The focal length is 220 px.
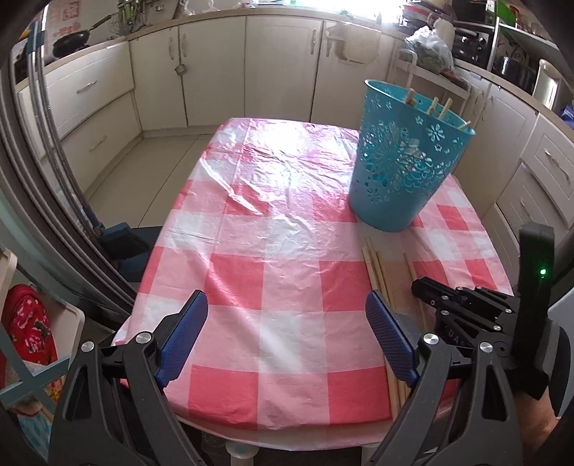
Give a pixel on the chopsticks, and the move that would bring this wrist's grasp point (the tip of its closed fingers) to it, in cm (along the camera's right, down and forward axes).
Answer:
[377, 272], offset (9.8, 0.8, 9.0)

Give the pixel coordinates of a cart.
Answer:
(66, 328)

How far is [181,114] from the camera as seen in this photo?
1101 millimetres

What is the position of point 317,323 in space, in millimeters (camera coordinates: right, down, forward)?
(28, 80, 182)

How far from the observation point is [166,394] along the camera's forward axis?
0.123 metres

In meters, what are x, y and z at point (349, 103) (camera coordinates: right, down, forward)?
(0.346, -0.698, 1.011)

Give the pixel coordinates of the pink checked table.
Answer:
(273, 229)

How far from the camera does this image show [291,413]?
0.128 m

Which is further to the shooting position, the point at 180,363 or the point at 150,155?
the point at 150,155

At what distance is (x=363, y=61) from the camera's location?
2.421ft

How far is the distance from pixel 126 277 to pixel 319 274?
0.671 m

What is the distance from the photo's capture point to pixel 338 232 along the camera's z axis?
0.836 feet

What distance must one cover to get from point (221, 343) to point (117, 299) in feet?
1.367

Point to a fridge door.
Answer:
[32, 151]

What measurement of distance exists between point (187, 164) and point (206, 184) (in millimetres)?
907

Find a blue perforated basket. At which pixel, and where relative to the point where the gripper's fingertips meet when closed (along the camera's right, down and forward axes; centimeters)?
[405, 161], offset (11.5, -10.3, 5.0)

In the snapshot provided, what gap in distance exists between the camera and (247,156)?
337 millimetres

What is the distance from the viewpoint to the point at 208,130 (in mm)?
1204

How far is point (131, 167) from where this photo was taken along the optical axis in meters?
1.016

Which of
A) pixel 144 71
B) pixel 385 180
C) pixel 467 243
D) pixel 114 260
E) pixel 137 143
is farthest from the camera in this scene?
pixel 137 143

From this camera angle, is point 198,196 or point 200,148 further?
point 200,148

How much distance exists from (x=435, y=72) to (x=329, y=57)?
52.0 cm
